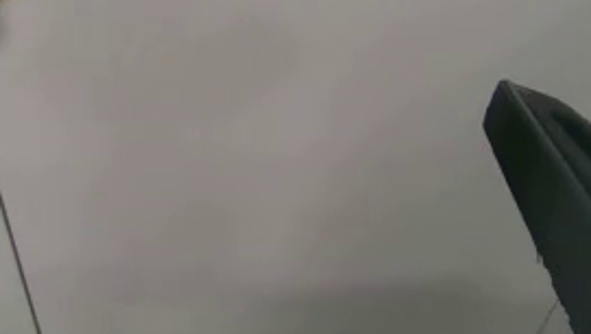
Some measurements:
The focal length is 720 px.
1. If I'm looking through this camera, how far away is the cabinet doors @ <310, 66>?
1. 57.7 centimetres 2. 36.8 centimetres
2
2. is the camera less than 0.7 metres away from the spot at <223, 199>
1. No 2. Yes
2
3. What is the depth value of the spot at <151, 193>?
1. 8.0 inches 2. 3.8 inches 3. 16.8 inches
3
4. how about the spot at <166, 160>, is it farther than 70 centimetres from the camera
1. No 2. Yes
1
